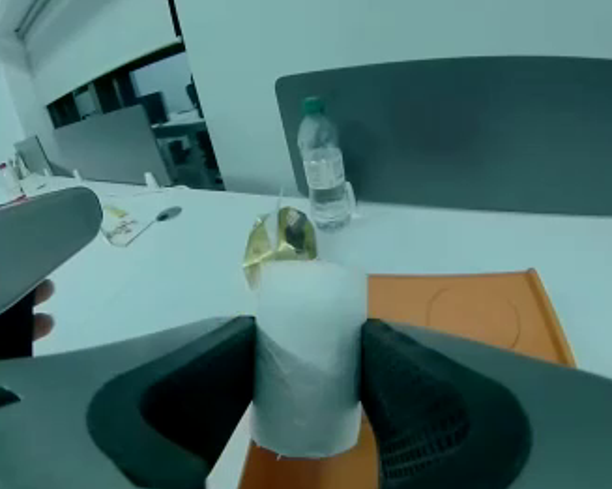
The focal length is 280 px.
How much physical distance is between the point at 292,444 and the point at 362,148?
1.437 feet

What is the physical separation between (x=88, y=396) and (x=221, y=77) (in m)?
0.956

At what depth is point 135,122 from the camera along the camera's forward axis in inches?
26.36

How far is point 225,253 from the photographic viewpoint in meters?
0.511

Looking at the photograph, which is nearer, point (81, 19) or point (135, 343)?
point (135, 343)

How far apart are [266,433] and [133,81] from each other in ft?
6.231

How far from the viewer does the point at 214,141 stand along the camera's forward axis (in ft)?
3.210

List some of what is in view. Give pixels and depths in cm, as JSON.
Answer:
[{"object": "orange box", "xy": [474, 313], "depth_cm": 24.5}]

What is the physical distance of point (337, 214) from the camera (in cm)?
48.4

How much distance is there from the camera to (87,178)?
1073 mm

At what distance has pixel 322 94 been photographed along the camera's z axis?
41.7 centimetres

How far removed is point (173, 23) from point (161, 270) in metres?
0.854

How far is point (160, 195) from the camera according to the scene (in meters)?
0.782

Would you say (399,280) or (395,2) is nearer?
(399,280)

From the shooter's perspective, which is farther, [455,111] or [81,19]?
[81,19]

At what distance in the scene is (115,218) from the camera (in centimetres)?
71.2

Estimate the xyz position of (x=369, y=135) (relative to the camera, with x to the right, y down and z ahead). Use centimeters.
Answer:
(10.5, -17.5, 43.4)

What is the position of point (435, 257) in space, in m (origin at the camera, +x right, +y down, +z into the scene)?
(0.189, 0.024, 0.404)
